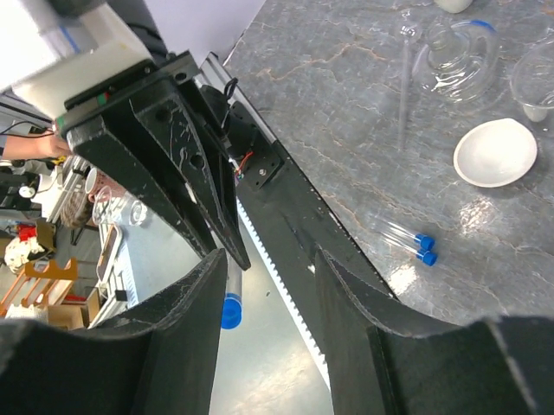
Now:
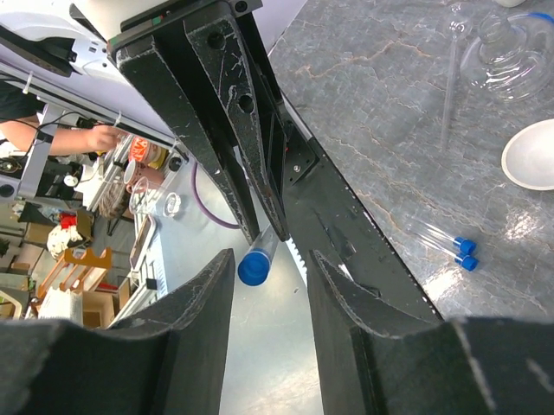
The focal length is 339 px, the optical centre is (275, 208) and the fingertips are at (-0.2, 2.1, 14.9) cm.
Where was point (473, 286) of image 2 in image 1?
[433, 280]
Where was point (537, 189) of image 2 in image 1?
[486, 186]
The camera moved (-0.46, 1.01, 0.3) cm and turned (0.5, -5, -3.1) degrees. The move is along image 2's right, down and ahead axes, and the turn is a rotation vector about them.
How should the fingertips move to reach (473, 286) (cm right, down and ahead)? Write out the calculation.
Same point in image 1: (433, 280)
Lens distortion: small
With the camera's turn undone = (433, 280) rotated by (-0.5, 5, 3.1) degrees = (466, 296)
Shift in y = 296 - 286 = 10 px
Pixels from centre = 296 - 208 = 88 px
Depth = (focal length * move down - pixels from centre * move ahead) / shift = (339 * 1.01 - 88 * 0.3) / 10 = (342.39 - 26.4) / 10 = 315.99 / 10 = 31.6 cm
Right of the camera ~ 18.7 cm
Down from the camera ~ 7.4 cm
Offset = (right, down, depth) - fingertips = (18.7, 7.4, 31.6) - (-0.2, 2.1, 14.9) = (18.9, 5.3, 16.7) cm
Would the fingertips close on that exact spot? no
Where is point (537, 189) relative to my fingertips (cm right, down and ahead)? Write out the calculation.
Same point in image 1: (486, 186)
Lens distortion: small
With the camera's turn undone = (486, 186) rotated by (-0.5, 5, 3.1) degrees = (530, 201)
Shift in y = 201 - 189 = 12 px
Pixels from centre = 201 - 208 = -7 px
Depth = (focal length * move down - pixels from centre * move ahead) / shift = (339 * 1.01 - (-7) * 0.3) / 12 = (342.39 - (-2.1)) / 12 = 344.49 / 12 = 28.7 cm
Right of the camera ~ 22.6 cm
Down from the camera ~ -1.6 cm
Offset = (right, down, depth) - fingertips = (22.6, -1.6, 28.7) - (-0.2, 2.1, 14.9) = (22.8, -3.7, 13.8) cm
Would the fingertips close on that exact spot? no
